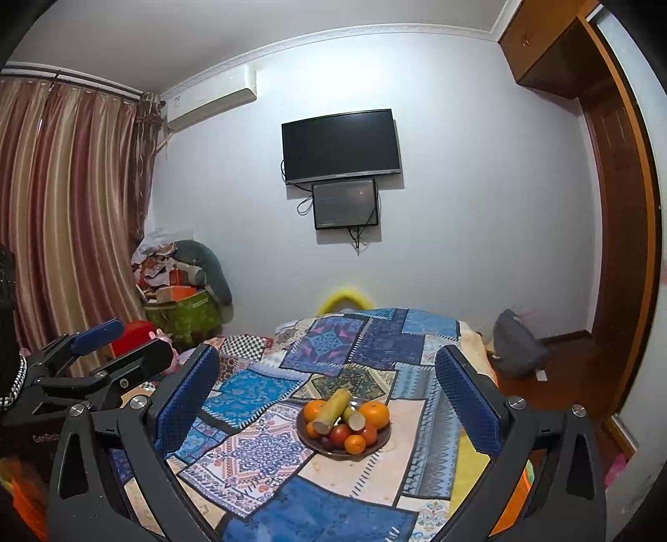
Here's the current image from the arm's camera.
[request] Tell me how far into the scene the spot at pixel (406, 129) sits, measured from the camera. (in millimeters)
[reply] 1398 millimeters
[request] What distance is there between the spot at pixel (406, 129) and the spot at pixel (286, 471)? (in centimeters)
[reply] 175.0 centimeters
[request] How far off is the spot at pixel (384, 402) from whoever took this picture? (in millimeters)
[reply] 551 millimeters
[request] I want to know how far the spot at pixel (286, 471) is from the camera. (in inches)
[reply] 13.3 inches
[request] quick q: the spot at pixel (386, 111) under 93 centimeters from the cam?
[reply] No
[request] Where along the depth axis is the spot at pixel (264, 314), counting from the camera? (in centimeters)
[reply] 185.5 centimeters
